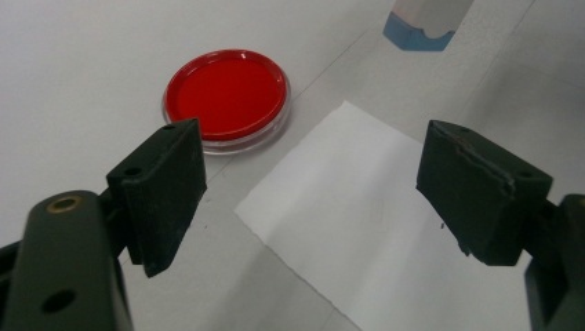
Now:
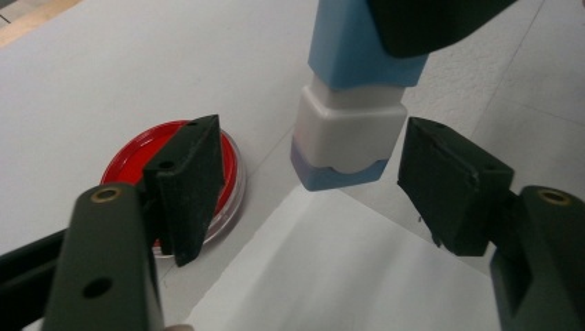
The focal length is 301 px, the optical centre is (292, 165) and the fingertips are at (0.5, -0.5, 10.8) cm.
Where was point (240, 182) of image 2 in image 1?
[287, 104]
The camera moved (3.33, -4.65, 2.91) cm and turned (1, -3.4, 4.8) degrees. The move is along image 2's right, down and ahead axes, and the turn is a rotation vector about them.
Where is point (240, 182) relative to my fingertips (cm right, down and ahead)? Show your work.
Same point in image 1: (287, 104)
Lens distortion: small
With the camera's turn undone = (287, 104) rotated by (-1, 3.4, -4.8) degrees = (300, 109)
Parallax in y = 109 - 182 = -73 px
Pixels from centre = 109 - 165 = -56 px
Depth = (focal length · move down - pixels from centre · move ahead) / parallax = (301 · (-4.65) - (-56) · 2.91) / (-73) = (-1399.65 - (-162.96)) / (-73) = -1236.69 / (-73) = 16.9 cm
Right of the camera = (x - centre x) · depth / focal length = (240 - 292) · 16.9 / 301 = -2.9 cm
Down from the camera = (y - centre y) · depth / focal length = (182 - 165) · 16.9 / 301 = 1.0 cm
Offset = (right, down, depth) - fingertips = (-2.9, 1.0, 16.9) - (0.5, -0.5, 10.8) = (-3.4, 1.5, 6.1) cm
Is that point where the fingertips would close? no
